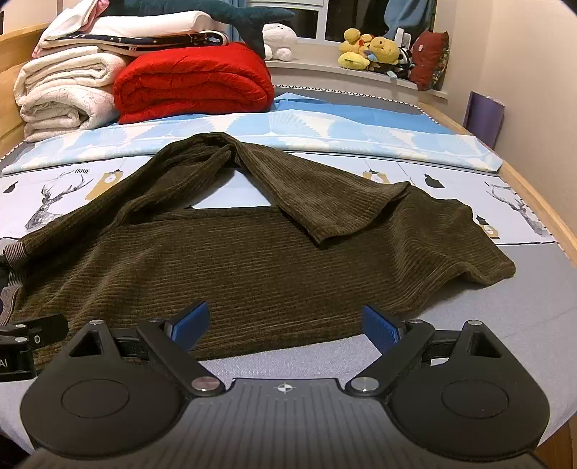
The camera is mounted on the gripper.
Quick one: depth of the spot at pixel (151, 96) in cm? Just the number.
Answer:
74
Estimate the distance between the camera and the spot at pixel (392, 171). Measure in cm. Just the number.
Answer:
61
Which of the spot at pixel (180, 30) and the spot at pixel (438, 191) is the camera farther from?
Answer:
spot at pixel (180, 30)
